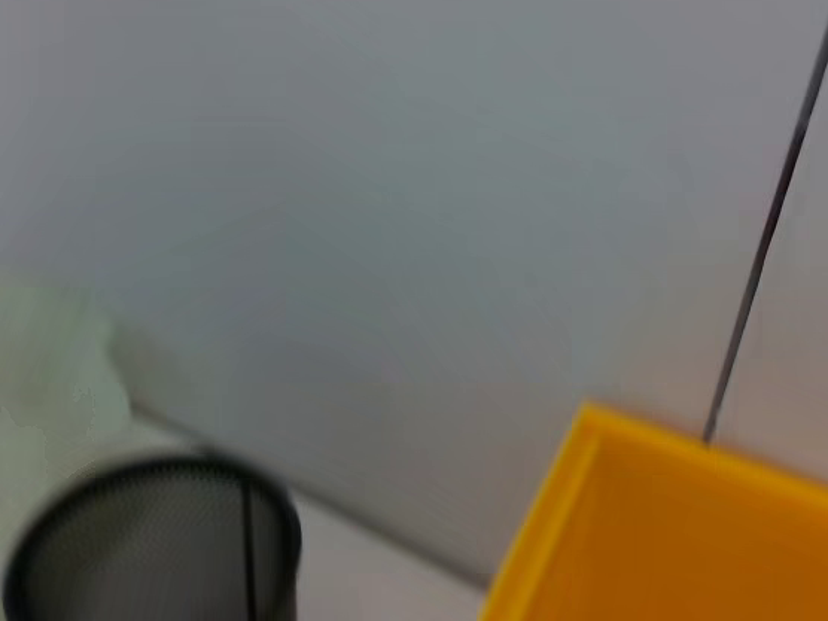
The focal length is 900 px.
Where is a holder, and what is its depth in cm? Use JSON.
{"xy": [151, 539], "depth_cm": 29.4}
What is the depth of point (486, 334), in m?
0.332
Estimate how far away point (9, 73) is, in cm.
39.5
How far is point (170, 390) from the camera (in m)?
0.441
